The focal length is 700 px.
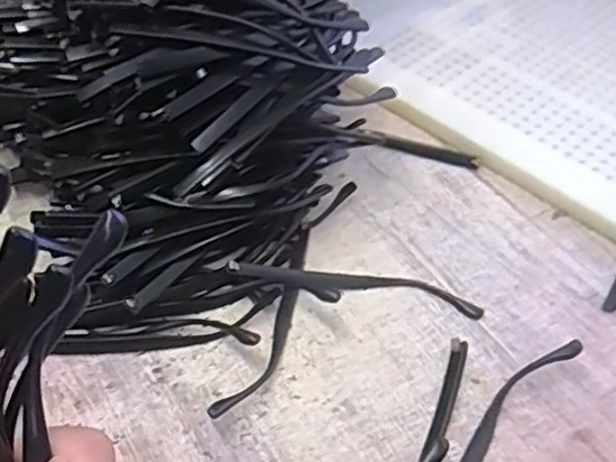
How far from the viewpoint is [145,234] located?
1.221 feet

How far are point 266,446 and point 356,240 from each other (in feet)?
0.46

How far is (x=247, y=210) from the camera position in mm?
378

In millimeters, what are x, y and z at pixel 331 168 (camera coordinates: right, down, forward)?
(14, -39, 456)

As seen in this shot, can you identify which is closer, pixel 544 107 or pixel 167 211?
pixel 167 211

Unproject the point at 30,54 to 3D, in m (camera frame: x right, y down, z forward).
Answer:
(-0.176, -0.112, 0.440)

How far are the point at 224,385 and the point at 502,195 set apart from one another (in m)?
0.21

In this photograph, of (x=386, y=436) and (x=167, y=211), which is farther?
(x=167, y=211)

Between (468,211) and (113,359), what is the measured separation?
227 mm

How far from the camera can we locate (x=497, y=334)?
0.38 metres

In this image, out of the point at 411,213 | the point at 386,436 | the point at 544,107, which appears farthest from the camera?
the point at 544,107

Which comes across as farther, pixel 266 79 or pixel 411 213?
pixel 411 213

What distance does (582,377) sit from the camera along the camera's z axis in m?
0.36

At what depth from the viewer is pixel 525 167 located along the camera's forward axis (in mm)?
451

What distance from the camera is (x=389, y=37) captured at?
0.53m

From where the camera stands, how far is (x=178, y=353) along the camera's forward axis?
36.1cm

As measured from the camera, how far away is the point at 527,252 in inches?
16.37

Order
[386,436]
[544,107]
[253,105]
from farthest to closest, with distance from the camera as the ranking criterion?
[544,107] > [253,105] > [386,436]

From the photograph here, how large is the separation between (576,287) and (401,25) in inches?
9.64

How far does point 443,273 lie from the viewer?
0.40 meters

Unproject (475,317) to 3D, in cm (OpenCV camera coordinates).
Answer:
(8.9, 4.7, 38.2)

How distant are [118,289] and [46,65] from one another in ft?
0.55

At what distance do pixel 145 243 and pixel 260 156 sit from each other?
0.263ft
